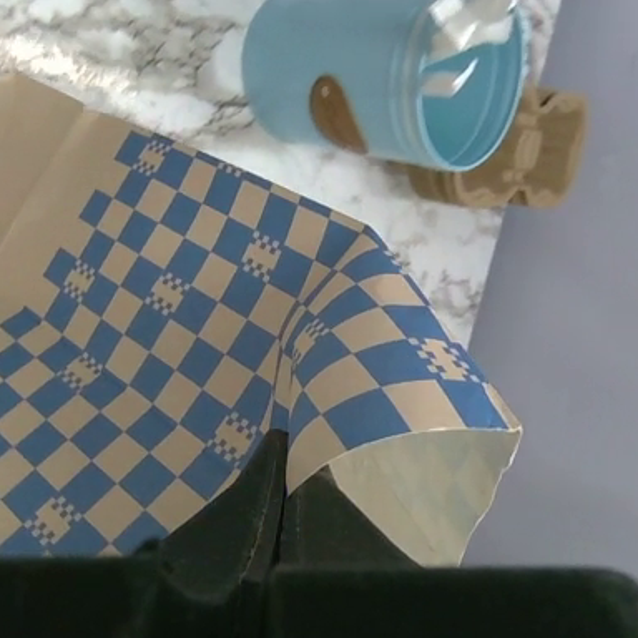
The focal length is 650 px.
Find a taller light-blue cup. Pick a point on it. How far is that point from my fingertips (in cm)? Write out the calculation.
Where the fingertips would meet: pixel (292, 442), depth ≈ 14.9 cm
Taller light-blue cup: pixel (324, 49), depth ≈ 39.2 cm
Ahead = object depth − fingertip depth = 39.2 − 14.9 = 24.3 cm
Right of the fingertips ≈ 0.9 cm
Down from the fingertips ≈ -20.7 cm
Distance = √(ahead² + right² + down²) = √(24.3² + 0.9² + (-20.7)²) = 31.9 cm
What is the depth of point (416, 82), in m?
0.35
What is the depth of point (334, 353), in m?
0.14
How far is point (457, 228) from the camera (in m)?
0.69
